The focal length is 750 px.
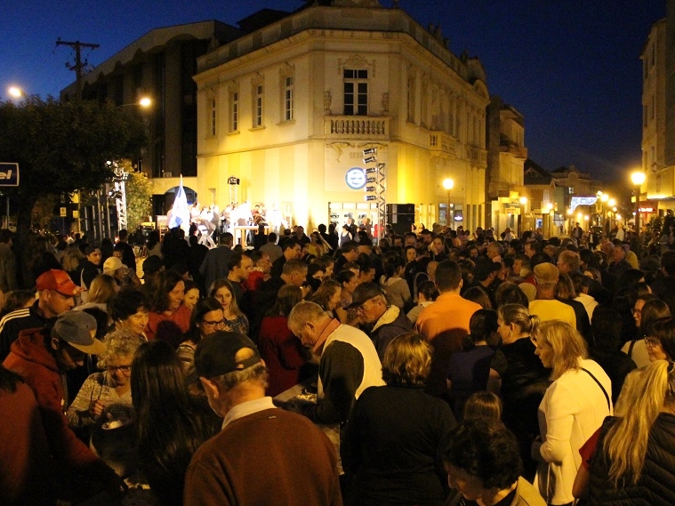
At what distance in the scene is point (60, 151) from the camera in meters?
27.1

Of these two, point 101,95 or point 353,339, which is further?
point 101,95

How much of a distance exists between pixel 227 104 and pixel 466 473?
122ft

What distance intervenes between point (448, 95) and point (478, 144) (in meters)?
9.12

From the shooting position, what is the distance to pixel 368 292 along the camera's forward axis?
6267 mm

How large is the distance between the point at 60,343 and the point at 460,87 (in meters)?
40.8

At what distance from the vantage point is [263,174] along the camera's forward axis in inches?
1395

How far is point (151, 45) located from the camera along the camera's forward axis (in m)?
46.2

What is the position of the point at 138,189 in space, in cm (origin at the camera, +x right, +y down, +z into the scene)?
(-1083, -343, 4099)

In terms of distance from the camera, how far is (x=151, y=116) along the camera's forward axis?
47438 mm

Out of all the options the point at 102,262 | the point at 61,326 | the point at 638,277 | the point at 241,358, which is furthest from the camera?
the point at 102,262

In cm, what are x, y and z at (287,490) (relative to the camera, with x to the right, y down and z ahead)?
(-16, 79, 246)

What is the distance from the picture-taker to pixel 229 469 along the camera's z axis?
2353mm

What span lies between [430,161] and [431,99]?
10.3 feet

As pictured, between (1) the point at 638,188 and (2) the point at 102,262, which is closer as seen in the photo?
(2) the point at 102,262

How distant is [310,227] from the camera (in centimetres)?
3235

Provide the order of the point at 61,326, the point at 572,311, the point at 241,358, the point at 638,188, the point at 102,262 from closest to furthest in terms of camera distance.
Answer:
1. the point at 241,358
2. the point at 61,326
3. the point at 572,311
4. the point at 102,262
5. the point at 638,188

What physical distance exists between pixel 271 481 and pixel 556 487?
7.52 ft

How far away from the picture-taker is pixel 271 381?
5898 millimetres

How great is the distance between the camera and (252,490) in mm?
2391

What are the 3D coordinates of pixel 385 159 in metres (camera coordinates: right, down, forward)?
(2.05, -3.99, 32.01)

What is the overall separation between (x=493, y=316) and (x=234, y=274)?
413cm

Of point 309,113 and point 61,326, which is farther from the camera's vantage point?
point 309,113
